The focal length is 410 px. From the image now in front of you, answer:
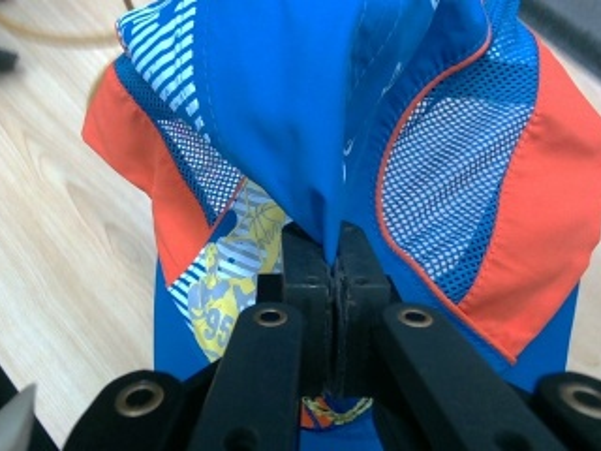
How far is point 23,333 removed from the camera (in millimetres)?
320

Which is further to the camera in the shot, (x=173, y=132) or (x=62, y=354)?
(x=62, y=354)

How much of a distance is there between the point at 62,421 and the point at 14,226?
0.560ft

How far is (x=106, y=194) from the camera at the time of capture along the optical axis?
0.361 m

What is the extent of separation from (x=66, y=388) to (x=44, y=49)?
33.2 cm

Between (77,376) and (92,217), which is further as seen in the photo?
(92,217)

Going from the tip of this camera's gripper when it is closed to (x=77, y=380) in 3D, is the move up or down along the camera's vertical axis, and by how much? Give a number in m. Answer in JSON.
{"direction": "down", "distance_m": 0.115}

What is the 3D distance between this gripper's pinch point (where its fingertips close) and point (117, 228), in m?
0.291

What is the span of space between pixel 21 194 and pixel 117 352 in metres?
0.170

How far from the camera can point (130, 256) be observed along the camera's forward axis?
1.133 feet

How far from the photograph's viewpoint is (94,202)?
14.12 inches

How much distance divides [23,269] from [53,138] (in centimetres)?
12.7

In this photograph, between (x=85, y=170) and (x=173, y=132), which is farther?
(x=85, y=170)

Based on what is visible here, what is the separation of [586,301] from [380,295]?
371mm

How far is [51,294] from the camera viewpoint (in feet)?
1.087

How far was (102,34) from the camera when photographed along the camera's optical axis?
41.7cm

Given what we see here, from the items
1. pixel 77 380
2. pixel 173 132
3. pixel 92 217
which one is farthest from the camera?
pixel 92 217

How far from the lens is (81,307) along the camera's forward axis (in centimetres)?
33.0

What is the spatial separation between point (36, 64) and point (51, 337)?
273mm

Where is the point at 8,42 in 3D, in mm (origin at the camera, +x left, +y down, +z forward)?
(301, -189, 406)

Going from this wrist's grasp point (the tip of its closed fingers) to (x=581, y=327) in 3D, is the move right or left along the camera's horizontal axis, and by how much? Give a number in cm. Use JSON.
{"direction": "right", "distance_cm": 23.5}

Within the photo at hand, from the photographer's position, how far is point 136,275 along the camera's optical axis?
34.1cm

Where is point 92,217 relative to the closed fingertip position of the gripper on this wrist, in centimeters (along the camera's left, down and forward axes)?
(18.9, -1.4, 24.1)

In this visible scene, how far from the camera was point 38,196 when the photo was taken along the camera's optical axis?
35.7 cm

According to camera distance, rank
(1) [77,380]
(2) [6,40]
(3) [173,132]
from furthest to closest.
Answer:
(2) [6,40] > (1) [77,380] > (3) [173,132]

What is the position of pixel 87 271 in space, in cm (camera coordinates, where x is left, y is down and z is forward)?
(18.1, 3.9, 33.9)

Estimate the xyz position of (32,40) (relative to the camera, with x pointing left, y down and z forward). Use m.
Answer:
(0.277, -0.192, 0.409)
